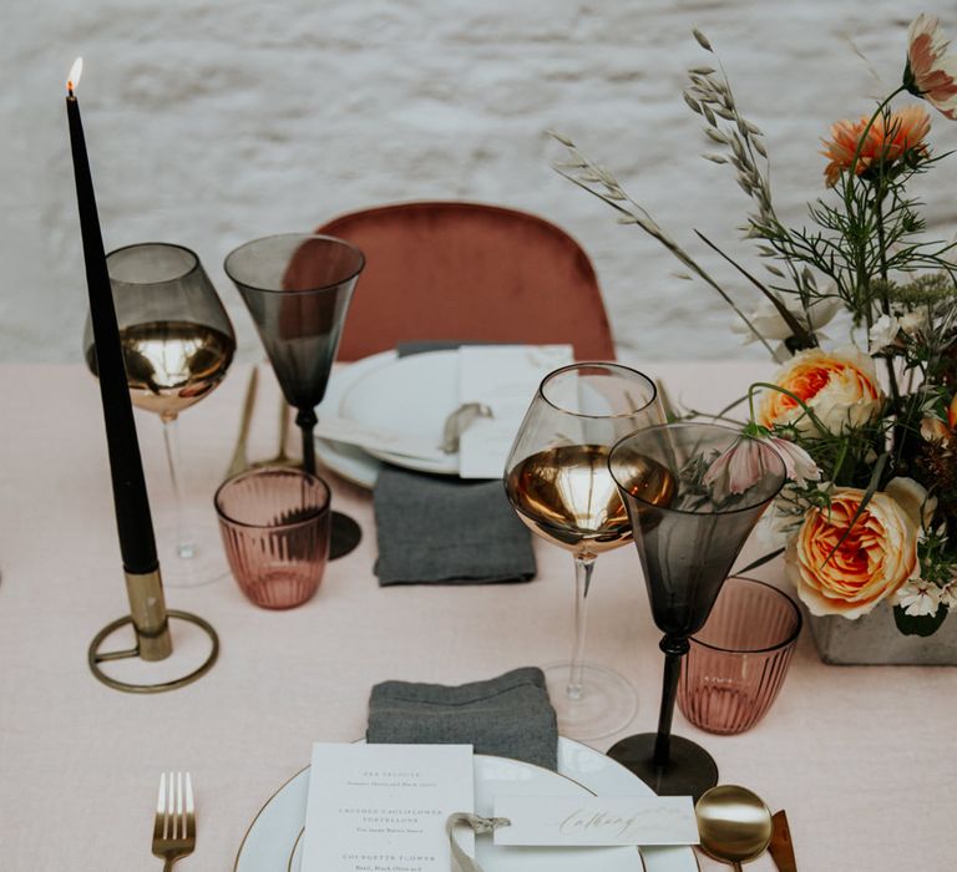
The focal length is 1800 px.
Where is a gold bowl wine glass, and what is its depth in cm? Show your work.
Pixel: (580, 512)
Edge pixels: (580, 366), (583, 736)
Span in the image = √((583 − 580)² + (736 − 366)²) = 370 px
Physical span ≈ 20.5 cm
Distance = focal length × physical span ÷ span in the image = 1800 × 20.5 ÷ 370 = 99.7 cm
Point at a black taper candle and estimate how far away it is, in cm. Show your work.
Pixel: (111, 370)
Edge pixels: (70, 82), (141, 572)
Span in the image = √((141 − 70)² + (572 − 82)²) = 495 px
Physical span ≈ 26.9 cm
Distance = focal length × physical span ÷ span in the image = 1800 × 26.9 ÷ 495 = 97.8 cm
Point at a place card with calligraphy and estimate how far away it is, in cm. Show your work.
Pixel: (597, 821)
Edge pixels: (495, 814), (694, 821)
Span in the image = √((694 − 495)² + (821 − 814)²) = 199 px
Physical span ≈ 10.2 cm
Distance = focal length × physical span ÷ span in the image = 1800 × 10.2 ÷ 199 = 92.3 cm
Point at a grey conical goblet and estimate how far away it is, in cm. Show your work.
Pixel: (687, 558)
Edge pixels: (664, 794), (702, 424)
Span in the image = √((702 − 664)² + (794 − 424)²) = 372 px
Physical span ≈ 19.1 cm
Distance = focal length × physical span ÷ span in the image = 1800 × 19.1 ÷ 372 = 92.4 cm
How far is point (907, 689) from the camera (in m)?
1.057
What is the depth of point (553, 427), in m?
0.965
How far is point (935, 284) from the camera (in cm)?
101.9
